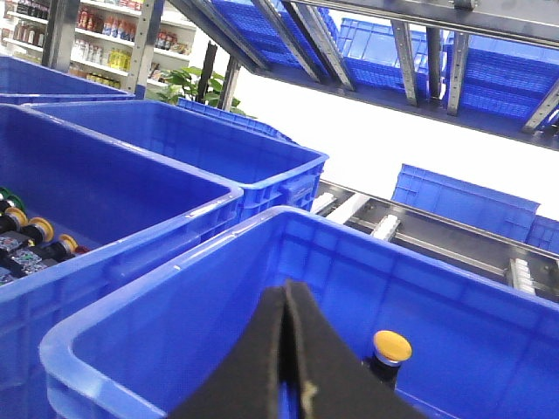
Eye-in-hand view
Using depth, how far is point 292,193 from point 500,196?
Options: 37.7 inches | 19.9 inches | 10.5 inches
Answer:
37.7 inches
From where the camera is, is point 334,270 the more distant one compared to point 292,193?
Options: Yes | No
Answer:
No
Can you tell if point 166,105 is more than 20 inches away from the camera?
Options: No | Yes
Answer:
Yes
